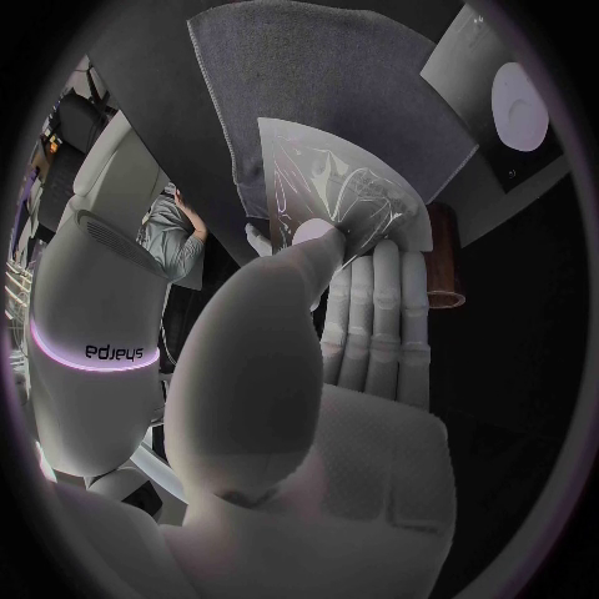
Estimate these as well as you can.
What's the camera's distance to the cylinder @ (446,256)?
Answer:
Somewhere near 16.4 cm.
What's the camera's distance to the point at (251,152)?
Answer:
Somewhere near 19.7 cm.
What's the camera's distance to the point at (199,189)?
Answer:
Somewhere near 28.8 cm.
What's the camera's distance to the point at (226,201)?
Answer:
Somewhere near 31.9 cm.
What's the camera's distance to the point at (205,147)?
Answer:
Somewhere near 19.5 cm.
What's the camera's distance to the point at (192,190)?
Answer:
Somewhere near 29.1 cm.
